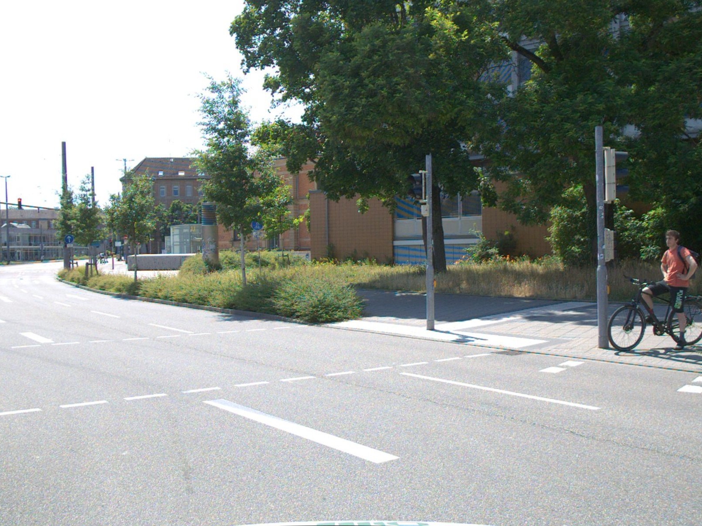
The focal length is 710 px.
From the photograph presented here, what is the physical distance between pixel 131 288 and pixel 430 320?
62.2ft

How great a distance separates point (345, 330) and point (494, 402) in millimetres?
8058

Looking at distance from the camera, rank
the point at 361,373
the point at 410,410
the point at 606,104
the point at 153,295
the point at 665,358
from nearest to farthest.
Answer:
the point at 410,410 → the point at 361,373 → the point at 665,358 → the point at 606,104 → the point at 153,295

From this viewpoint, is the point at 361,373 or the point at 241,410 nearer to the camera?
the point at 241,410

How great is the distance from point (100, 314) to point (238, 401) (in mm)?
14669

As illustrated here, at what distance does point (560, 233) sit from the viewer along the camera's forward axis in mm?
32809

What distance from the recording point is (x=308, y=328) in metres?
16.2

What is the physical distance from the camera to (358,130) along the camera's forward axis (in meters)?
20.5

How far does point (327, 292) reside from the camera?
1767 centimetres

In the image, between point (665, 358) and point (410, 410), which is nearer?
point (410, 410)

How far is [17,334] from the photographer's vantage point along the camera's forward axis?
15034 millimetres

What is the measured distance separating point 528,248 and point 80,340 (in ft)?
88.2

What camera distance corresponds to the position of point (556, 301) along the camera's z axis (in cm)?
1873

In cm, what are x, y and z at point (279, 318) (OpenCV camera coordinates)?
(-185, 137, 1834)

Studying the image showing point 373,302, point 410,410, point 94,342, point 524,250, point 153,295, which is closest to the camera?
point 410,410

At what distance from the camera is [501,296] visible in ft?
67.7

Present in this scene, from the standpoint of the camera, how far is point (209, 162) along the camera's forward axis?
2059cm

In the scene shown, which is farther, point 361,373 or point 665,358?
point 665,358

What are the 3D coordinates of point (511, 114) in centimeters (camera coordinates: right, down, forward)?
(483, -425, 2136)

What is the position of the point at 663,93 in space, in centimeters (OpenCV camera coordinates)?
(861, -445, 1970)

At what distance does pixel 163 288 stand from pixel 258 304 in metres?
8.18

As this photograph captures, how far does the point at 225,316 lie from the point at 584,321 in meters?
9.76

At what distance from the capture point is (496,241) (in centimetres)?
3729
